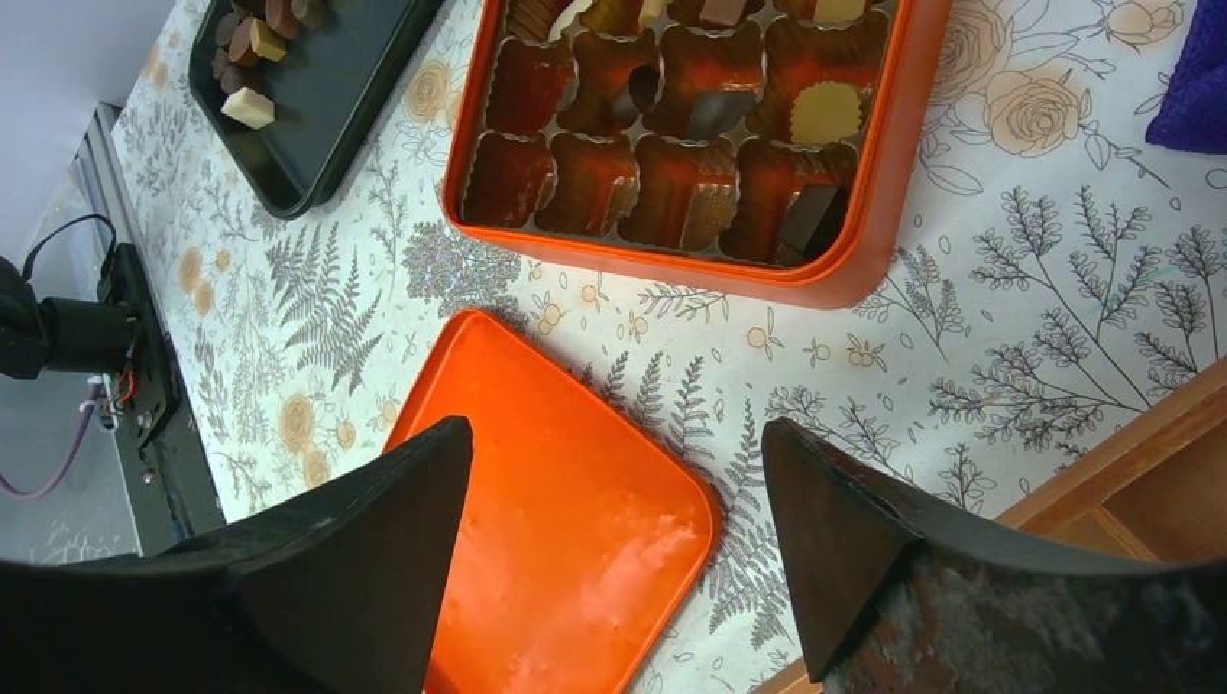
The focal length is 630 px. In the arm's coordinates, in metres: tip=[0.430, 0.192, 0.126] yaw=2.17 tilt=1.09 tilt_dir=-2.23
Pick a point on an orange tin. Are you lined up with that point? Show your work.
Orange tin: pixel (580, 187)
Spot straight below the gripper: (775, 432)
Gap right in the picture ≈ -0.076 m
Gap up in the picture ≈ 0.110 m
Picture right, in the arm's axes = (cos(yaw), sin(yaw)) = (cos(2.17), sin(2.17)) = (-0.564, 0.826)
Picture up, in the arm's axes = (-sin(yaw), cos(yaw)) = (-0.826, -0.564)
Move = gap right × picture right + gap up × picture up = -0.076 × (-0.564, 0.826) + 0.110 × (-0.826, -0.564) = (-0.048, -0.125) m
New position = tip + move = (0.430, 0.192) + (-0.048, -0.125) = (0.382, 0.067) m
Distance to move = √((-0.048)² + (-0.125)²) = 0.134 m
Lined up (within 0.02 m)? 0.134 ≥ 0.02, so no
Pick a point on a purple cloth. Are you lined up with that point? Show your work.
Purple cloth: pixel (1187, 129)
Spot straight below the gripper: (775, 432)
Gap right in the picture ≈ 0.130 m
Gap up in the picture ≈ 0.086 m
Picture right, in the arm's axes = (cos(yaw), sin(yaw)) = (cos(2.17), sin(2.17)) = (-0.564, 0.826)
Picture up, in the arm's axes = (-sin(yaw), cos(yaw)) = (-0.826, -0.564)
Move = gap right × picture right + gap up × picture up = 0.130 × (-0.564, 0.826) + 0.086 × (-0.826, -0.564) = (-0.144, 0.059) m
New position = tip + move = (0.430, 0.192) + (-0.144, 0.059) = (0.286, 0.251) m
Distance to move = √((-0.144)² + 0.059²) = 0.156 m
Lined up (within 0.02 m)? 0.156 ≥ 0.02, so no
